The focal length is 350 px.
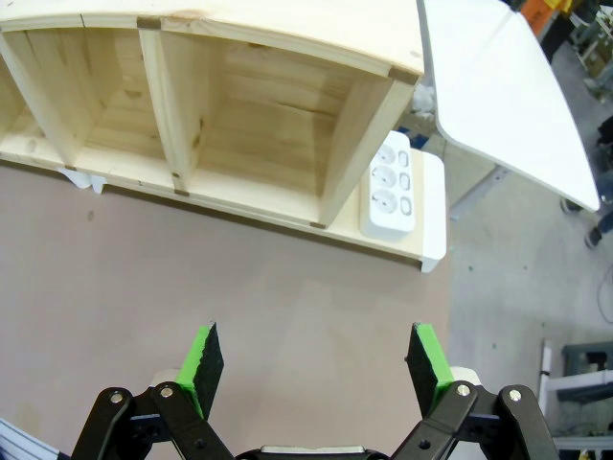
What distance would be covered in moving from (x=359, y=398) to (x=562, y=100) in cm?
125.7

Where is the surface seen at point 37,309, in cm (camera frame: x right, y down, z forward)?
(-39.9, 10.5, 39.7)

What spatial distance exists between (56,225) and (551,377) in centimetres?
219.8

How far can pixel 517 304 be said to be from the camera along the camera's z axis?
1616mm

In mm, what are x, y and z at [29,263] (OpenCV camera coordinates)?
(-433, 39, 416)

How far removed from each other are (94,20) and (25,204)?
16.24 inches

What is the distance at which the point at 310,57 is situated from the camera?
1.394ft

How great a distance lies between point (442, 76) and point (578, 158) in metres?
0.534

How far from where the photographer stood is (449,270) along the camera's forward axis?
21.98 inches

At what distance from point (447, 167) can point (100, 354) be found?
194.0 cm

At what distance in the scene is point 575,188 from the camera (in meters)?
0.769

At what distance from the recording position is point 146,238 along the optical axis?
476mm

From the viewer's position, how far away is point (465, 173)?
6.227ft

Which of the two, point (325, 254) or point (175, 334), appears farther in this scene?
point (325, 254)

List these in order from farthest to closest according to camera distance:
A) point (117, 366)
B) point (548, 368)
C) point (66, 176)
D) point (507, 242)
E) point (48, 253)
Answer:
1. point (507, 242)
2. point (548, 368)
3. point (66, 176)
4. point (48, 253)
5. point (117, 366)

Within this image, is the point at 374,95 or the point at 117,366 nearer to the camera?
the point at 374,95

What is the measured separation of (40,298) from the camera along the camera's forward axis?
1.323ft

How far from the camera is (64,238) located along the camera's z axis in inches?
17.53

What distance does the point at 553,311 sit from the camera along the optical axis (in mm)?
1656

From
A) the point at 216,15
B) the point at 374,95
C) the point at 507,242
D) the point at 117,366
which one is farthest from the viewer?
the point at 507,242

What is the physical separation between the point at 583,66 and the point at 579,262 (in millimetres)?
3645

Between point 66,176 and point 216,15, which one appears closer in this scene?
point 216,15

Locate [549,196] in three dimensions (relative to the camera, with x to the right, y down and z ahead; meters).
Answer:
(1.716, -0.290, 2.028)
